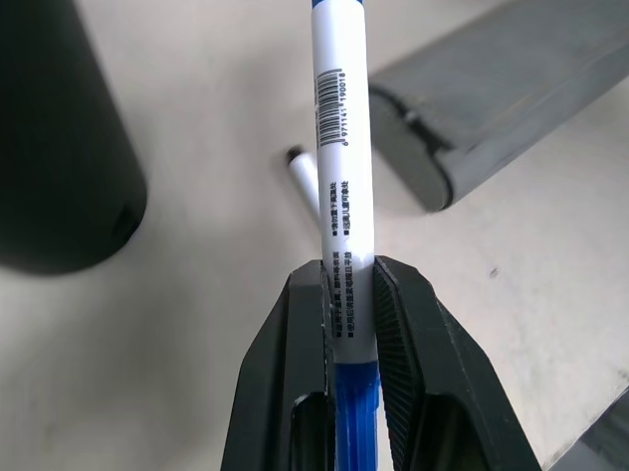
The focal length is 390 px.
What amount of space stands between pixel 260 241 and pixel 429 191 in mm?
72

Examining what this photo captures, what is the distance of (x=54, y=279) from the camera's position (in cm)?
14.1

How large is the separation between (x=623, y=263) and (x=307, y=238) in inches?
5.79

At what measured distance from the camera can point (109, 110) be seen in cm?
11.8

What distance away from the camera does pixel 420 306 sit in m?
0.074

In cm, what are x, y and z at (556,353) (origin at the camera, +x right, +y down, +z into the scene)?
(9.9, 4.8, 15.9)

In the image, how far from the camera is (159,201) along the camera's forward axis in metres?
0.155

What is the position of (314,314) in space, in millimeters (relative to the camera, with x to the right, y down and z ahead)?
(0, 15, 72)

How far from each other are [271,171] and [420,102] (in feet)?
0.220

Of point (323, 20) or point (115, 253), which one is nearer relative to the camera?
point (323, 20)

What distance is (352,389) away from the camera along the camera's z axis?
0.091 m

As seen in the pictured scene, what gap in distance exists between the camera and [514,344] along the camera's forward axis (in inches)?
6.20

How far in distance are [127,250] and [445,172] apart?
0.124 meters

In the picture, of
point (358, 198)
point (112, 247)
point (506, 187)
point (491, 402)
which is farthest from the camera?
point (506, 187)

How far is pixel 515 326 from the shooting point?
16.0cm

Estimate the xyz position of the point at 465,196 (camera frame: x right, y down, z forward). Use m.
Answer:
(0.068, -0.018, 0.177)

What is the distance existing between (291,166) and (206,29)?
85 millimetres

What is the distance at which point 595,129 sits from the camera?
20.2 centimetres

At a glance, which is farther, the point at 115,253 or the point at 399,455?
the point at 115,253

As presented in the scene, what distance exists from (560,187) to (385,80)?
0.100 m

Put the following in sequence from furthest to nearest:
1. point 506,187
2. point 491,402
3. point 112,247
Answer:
1. point 506,187
2. point 112,247
3. point 491,402

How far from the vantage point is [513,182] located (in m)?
0.183

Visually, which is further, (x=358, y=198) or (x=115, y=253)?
(x=115, y=253)
